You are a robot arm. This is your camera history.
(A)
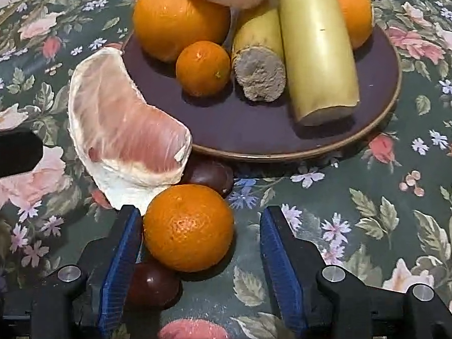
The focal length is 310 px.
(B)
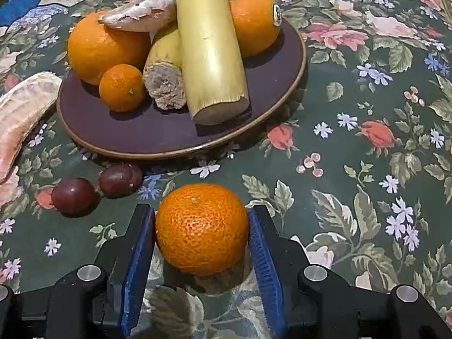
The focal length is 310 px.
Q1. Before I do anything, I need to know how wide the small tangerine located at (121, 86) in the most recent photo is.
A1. 3.2 centimeters

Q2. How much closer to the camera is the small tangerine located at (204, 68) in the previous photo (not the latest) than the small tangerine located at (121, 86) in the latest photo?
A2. 3.0 centimeters

